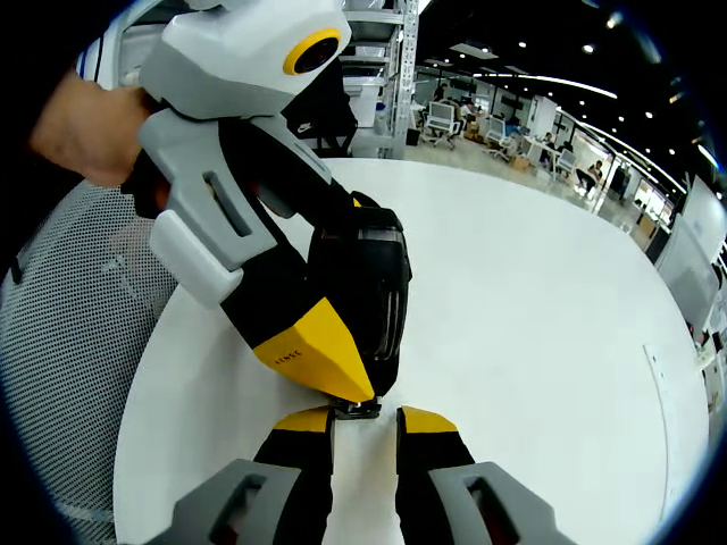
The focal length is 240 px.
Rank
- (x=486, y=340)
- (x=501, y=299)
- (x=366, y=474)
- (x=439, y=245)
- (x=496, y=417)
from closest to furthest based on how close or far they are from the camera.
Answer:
(x=366, y=474)
(x=496, y=417)
(x=486, y=340)
(x=501, y=299)
(x=439, y=245)

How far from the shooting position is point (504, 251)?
24.7cm

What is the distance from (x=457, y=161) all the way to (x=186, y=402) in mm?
3629

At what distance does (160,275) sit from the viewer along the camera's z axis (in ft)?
0.592

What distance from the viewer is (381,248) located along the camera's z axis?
94 mm

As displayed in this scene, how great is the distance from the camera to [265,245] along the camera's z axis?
0.241 ft

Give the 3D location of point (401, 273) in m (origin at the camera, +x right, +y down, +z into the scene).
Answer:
(0.013, -0.006, 0.092)

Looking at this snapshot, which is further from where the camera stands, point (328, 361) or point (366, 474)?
point (366, 474)

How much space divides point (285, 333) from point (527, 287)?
237 mm

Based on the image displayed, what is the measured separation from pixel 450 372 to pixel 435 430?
75 millimetres

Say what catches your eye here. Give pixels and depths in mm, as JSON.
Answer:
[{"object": "small metal blade hook", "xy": [361, 407], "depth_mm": 118}]

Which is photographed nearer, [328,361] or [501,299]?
[328,361]

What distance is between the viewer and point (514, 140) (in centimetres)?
324.8

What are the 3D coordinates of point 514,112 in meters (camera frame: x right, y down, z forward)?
(3.212, -3.862, 3.430)

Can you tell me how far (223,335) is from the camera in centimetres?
15.6

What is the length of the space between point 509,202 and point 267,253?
43.0cm

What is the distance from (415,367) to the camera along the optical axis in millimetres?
150

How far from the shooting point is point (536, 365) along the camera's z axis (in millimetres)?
150
